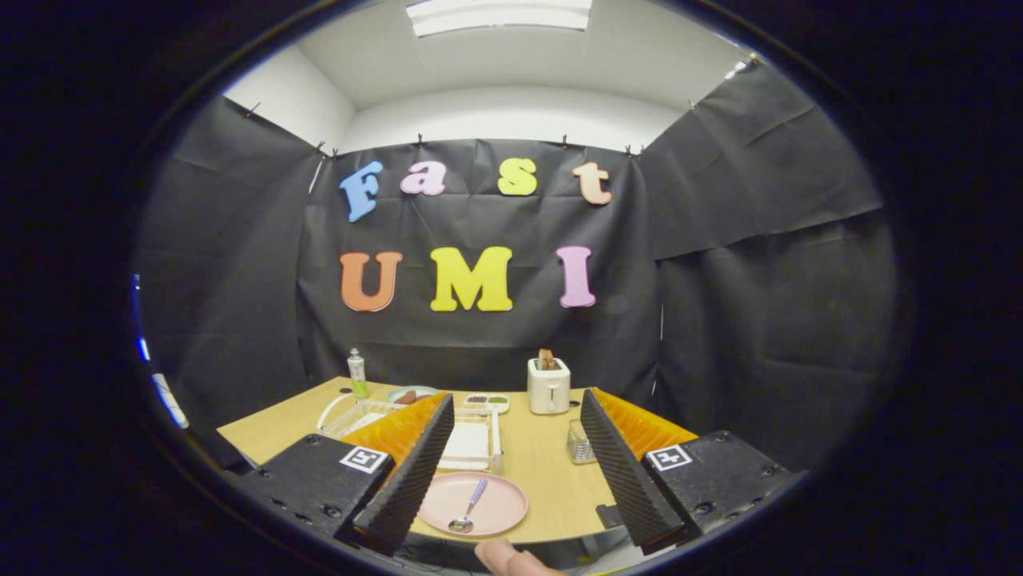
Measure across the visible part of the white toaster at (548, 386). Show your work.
Actual size ~ 12.6 cm
Edge pixels: (527, 386), (570, 386)
Size in the image = 570 - 527 = 43 px
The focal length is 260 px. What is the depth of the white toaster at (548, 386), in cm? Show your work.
Depth = focal length * actual size / size in the image = 260 * 12.6 / 43 = 76.2 cm
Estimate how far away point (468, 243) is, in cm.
105.2
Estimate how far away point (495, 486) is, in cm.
34.2
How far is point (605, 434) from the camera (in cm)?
9.6
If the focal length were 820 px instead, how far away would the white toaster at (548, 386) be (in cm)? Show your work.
Depth = focal length * actual size / size in the image = 820 * 12.6 / 43 = 240.3 cm
